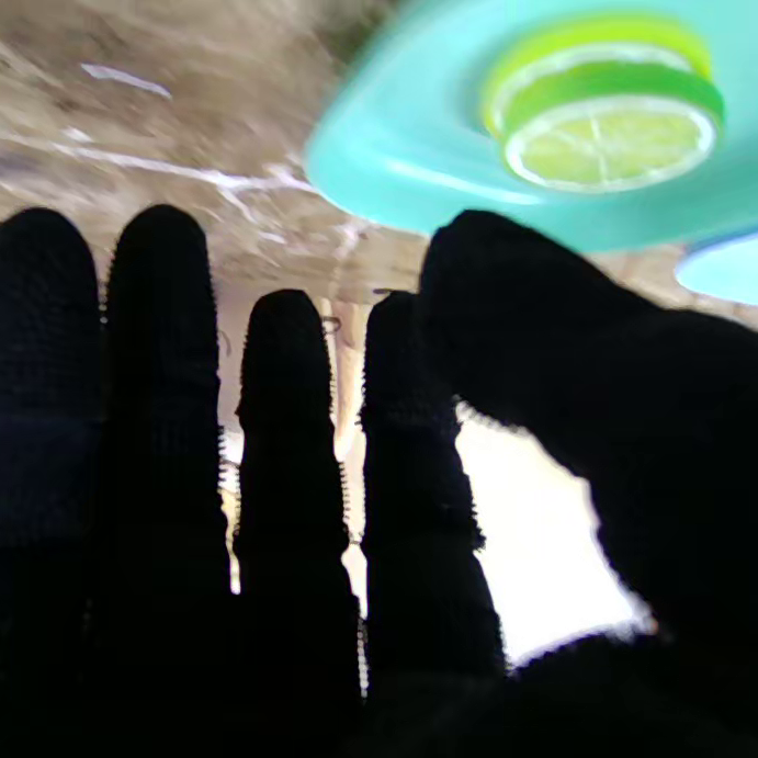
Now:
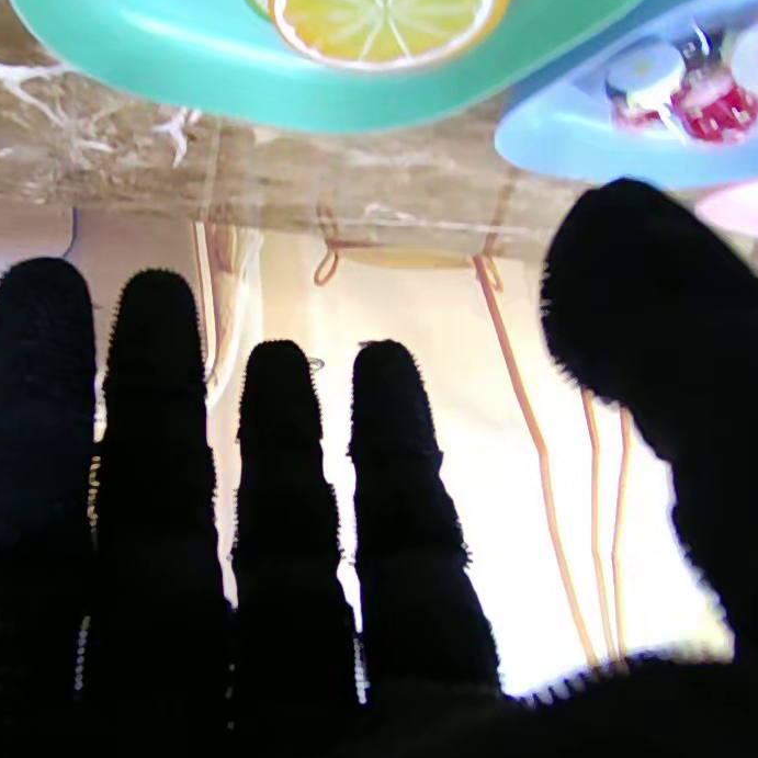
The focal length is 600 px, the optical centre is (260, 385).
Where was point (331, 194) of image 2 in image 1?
hidden
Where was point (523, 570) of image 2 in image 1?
hidden
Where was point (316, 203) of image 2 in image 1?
hidden
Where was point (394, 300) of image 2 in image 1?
hidden
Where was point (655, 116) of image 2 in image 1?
out of view
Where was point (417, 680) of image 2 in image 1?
on the gripper
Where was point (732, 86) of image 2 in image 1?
out of view
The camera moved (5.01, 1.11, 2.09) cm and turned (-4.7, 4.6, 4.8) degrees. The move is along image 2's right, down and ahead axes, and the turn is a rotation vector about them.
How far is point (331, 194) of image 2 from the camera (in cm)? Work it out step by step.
In image 1: hidden, so can't triangulate
Estimated depth ~ 34.5 cm
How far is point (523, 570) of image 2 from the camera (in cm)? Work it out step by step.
In image 1: hidden, so can't triangulate
Estimated depth ~ 59.2 cm
